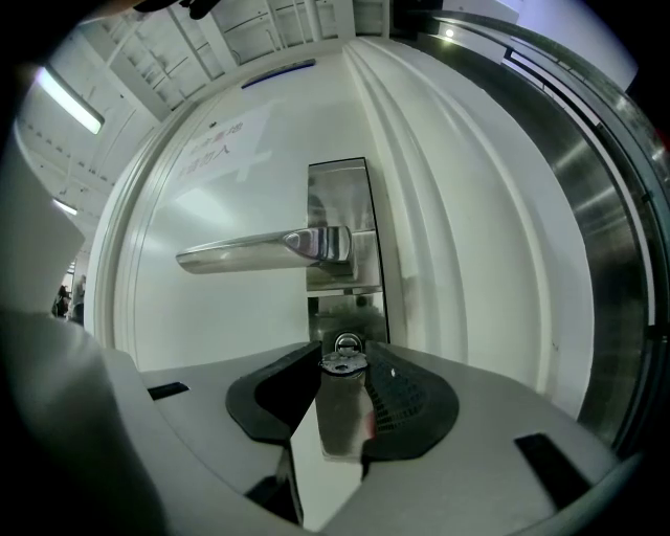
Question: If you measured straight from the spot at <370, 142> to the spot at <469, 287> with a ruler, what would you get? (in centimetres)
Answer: 19.8 cm

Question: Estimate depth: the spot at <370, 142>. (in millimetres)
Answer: 171 mm

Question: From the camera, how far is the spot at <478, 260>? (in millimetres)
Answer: 87 mm

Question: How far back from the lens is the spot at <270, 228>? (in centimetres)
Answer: 16.4 cm

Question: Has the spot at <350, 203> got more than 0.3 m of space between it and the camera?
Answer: no

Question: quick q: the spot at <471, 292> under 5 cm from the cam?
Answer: no

